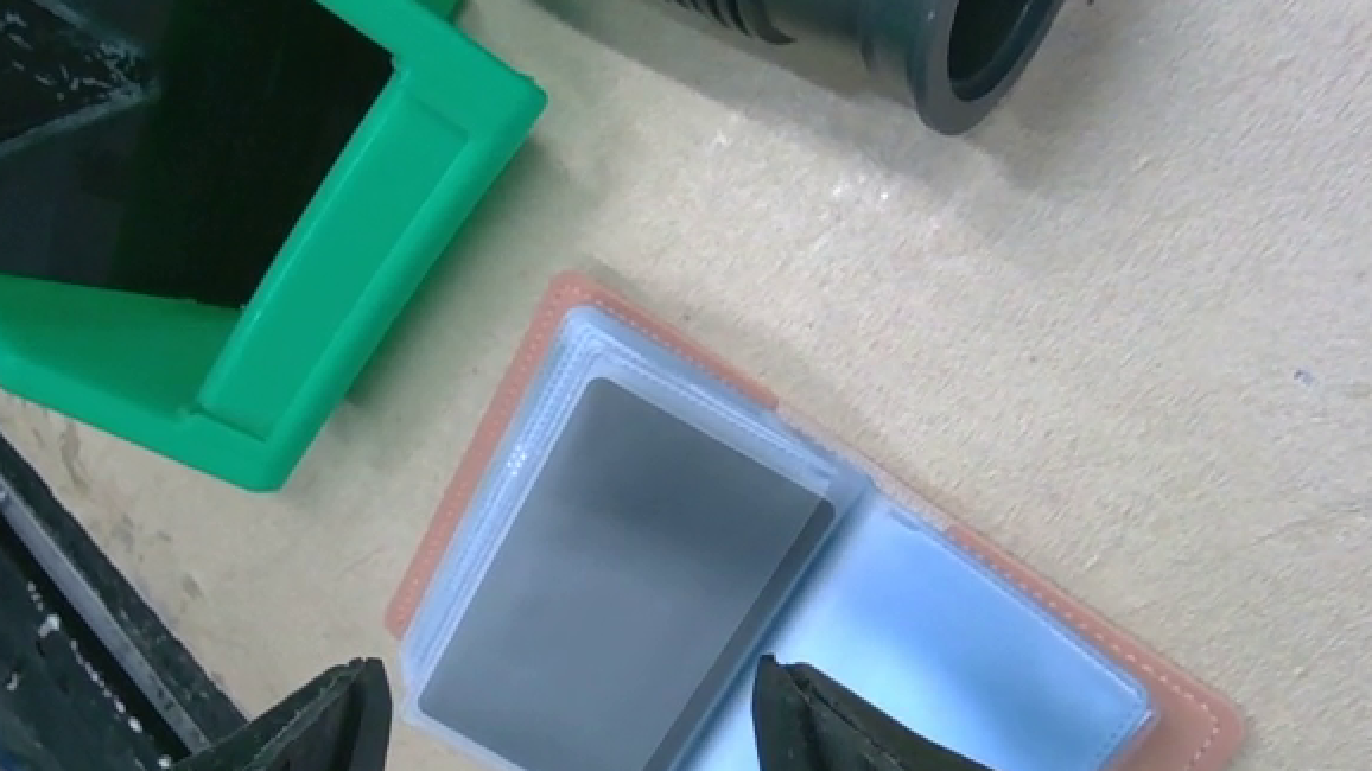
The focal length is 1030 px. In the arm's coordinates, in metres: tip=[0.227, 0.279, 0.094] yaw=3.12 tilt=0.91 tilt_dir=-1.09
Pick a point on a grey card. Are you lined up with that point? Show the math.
Grey card: at (627, 561)
Where the gripper would land if lowered vertically: (747, 576)
Offset right in the image ≈ -0.023 m
Offset up in the image ≈ 0.002 m
Image right, in the arm's axes = (cos(yaw), sin(yaw)) = (cos(3.12), sin(3.12)) = (-1.000, 0.022)
Image up, in the arm's axes = (-sin(yaw), cos(yaw)) = (-0.022, -1.000)
Move = offset right · image right + offset up · image up = -0.023 · (-1.000, 0.022) + 0.002 · (-0.022, -1.000) = (0.023, -0.003) m
Goal = tip + move = (0.227, 0.279) + (0.023, -0.003) = (0.250, 0.276) m
Length of the move = √(0.023² + (-0.003)²) = 0.023 m
Lined up (within 0.02 m)? 0.023 ≥ 0.02, so no
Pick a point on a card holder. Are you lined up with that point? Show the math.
Card holder: at (986, 655)
Where the gripper would land if lowered vertically: (747, 576)
Offset right in the image ≈ 0.044 m
Offset up in the image ≈ -0.011 m
Image right, in the arm's axes = (cos(yaw), sin(yaw)) = (cos(3.12), sin(3.12)) = (-1.000, 0.022)
Image up, in the arm's axes = (-sin(yaw), cos(yaw)) = (-0.022, -1.000)
Move = offset right · image right + offset up · image up = 0.044 · (-1.000, 0.022) + (-0.011) · (-0.022, -1.000) = (-0.044, 0.012) m
Goal = tip + move = (0.227, 0.279) + (-0.044, 0.012) = (0.183, 0.291) m
Length of the move = √((-0.044)² + 0.012²) = 0.046 m
Lined up (within 0.02 m)? 0.046 ≥ 0.02, so no
